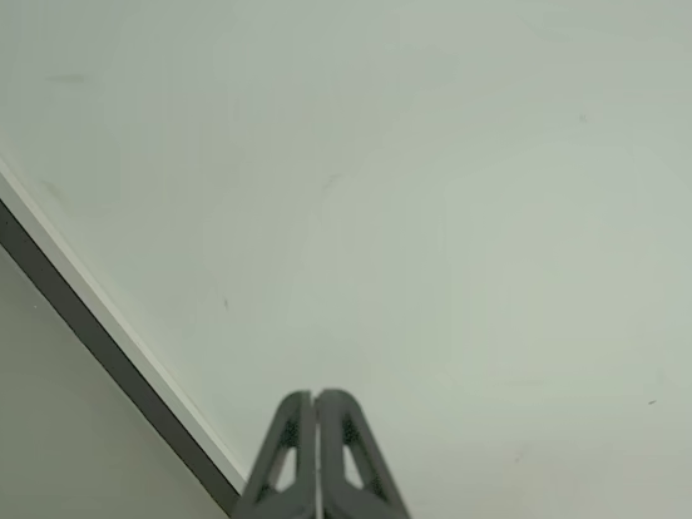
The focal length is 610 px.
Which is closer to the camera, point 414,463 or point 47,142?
point 47,142

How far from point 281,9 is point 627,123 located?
0.327 meters

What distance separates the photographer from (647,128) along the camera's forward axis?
0.596 m

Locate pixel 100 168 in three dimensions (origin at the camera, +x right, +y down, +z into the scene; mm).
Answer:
(-254, -94, 637)

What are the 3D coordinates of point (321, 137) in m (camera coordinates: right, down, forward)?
(-0.024, -0.115, 0.613)

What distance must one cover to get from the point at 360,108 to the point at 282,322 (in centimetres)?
25.0

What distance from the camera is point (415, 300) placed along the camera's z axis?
0.680m

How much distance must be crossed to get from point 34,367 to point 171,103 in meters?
0.323

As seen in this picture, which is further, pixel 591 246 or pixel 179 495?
pixel 179 495

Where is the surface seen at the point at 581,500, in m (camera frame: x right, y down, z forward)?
(0.314, 0.320, 0.790)

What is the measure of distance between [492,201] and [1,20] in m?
0.496

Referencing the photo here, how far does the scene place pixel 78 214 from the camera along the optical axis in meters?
0.660

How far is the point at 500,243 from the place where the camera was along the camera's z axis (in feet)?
2.126

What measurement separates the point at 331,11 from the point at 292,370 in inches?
15.18

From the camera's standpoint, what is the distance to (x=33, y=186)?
649 mm

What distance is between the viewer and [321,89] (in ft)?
1.955

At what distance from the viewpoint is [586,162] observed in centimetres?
61.0

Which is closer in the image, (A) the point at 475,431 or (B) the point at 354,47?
(B) the point at 354,47

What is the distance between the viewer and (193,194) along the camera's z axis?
64.5 centimetres

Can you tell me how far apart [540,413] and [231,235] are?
423 millimetres

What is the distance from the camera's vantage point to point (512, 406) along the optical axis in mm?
732
